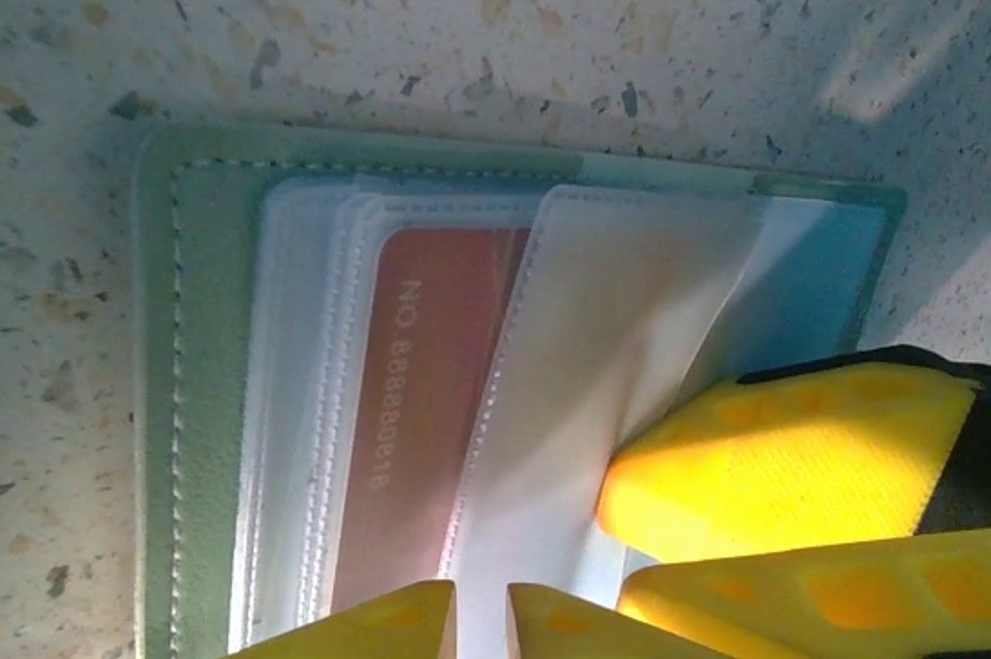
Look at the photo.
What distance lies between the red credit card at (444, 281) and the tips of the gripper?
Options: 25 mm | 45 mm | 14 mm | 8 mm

45 mm

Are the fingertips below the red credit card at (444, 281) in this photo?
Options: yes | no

yes

